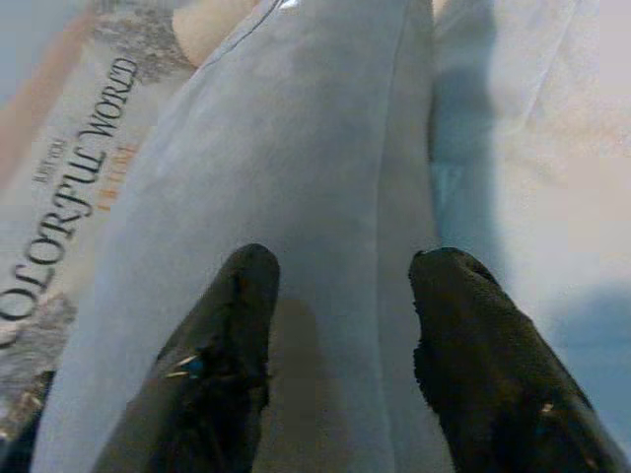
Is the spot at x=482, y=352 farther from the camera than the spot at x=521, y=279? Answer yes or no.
No
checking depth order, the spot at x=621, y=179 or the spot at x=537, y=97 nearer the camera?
The spot at x=621, y=179
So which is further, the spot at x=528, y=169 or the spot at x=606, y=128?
The spot at x=528, y=169
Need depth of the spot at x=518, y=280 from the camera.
About 17 centimeters
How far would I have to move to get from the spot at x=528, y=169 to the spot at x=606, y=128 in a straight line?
About 3 centimeters
